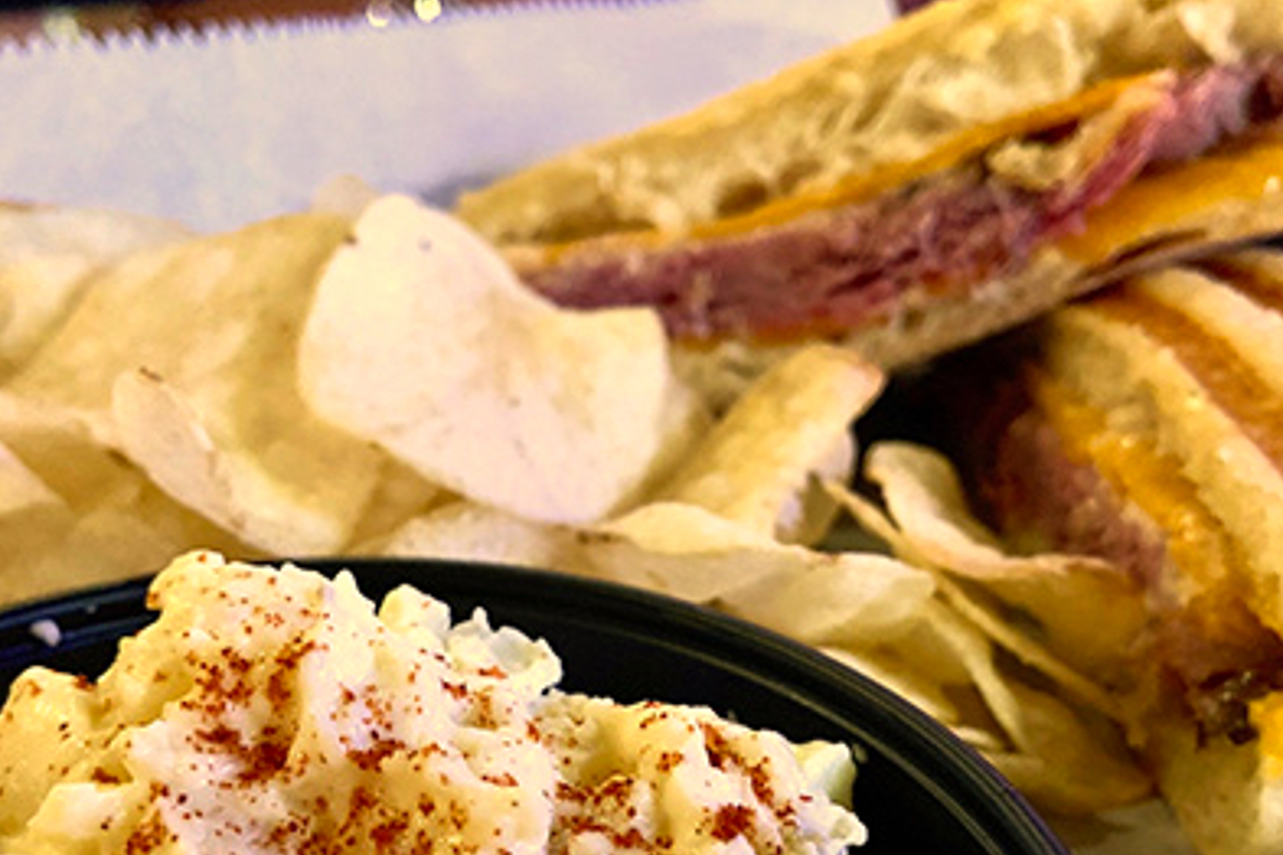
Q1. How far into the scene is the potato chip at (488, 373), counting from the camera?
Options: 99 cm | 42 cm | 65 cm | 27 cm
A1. 27 cm

